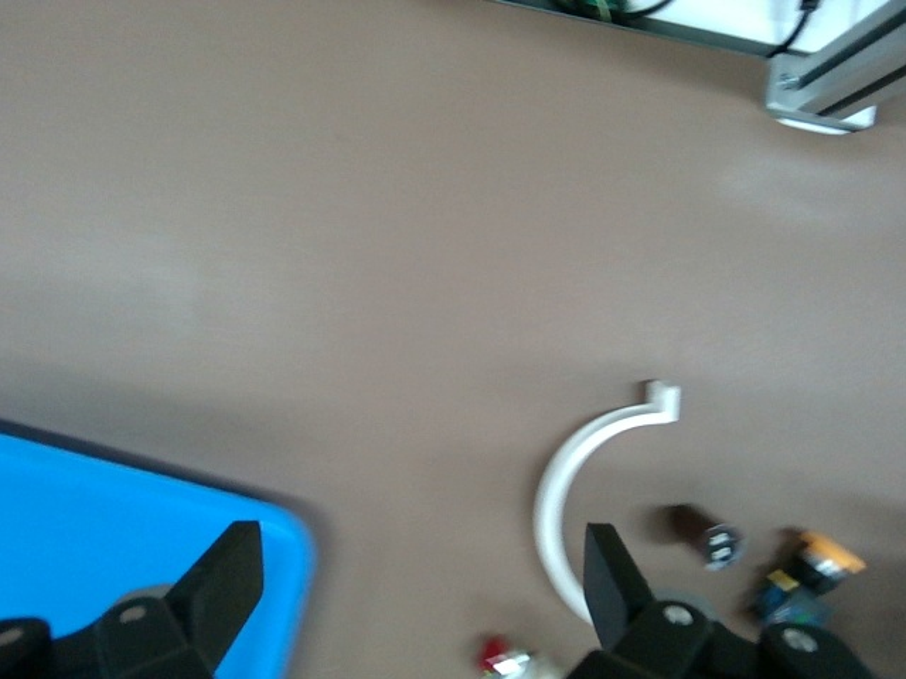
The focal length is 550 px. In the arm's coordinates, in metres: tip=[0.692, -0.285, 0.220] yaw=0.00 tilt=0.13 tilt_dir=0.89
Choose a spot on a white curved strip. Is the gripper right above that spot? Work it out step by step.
White curved strip: at (661, 409)
Spot straight below the gripper: (418, 437)
Error right in the picture ≈ 0.170 m
Error up in the picture ≈ 0.017 m
Picture right, in the arm's axes = (cos(yaw), sin(yaw)) = (cos(0.00), sin(0.00)) = (1.000, 0.000)
Picture up, in the arm's axes = (-sin(yaw), cos(yaw)) = (0.000, 1.000)
Move = error right × picture right + error up × picture up = 0.170 × (1.000, 0.000) + 0.017 × (0.000, 1.000) = (0.170, 0.017) m
New position = tip + move = (0.692, -0.285) + (0.170, 0.017) = (0.862, -0.268) m
Distance to move = √(0.170² + 0.017²) = 0.171 m
Lined up (within 0.02 m)? 0.171 ≥ 0.02, so no
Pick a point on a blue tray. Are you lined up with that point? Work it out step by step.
Blue tray: at (95, 531)
Spot straight below the gripper: (418, 437)
Error right in the picture ≈ -0.222 m
Error up in the picture ≈ -0.058 m
Picture right, in the arm's axes = (cos(yaw), sin(yaw)) = (cos(0.00), sin(0.00)) = (1.000, 0.000)
Picture up, in the arm's axes = (-sin(yaw), cos(yaw)) = (0.000, 1.000)
Move = error right × picture right + error up × picture up = -0.222 × (1.000, 0.000) + (-0.058) × (0.000, 1.000) = (-0.222, -0.058) m
New position = tip + move = (0.692, -0.285) + (-0.222, -0.058) = (0.470, -0.343) m
Distance to move = √((-0.222)² + (-0.058)²) = 0.229 m
Lined up (within 0.02 m)? 0.229 ≥ 0.02, so no
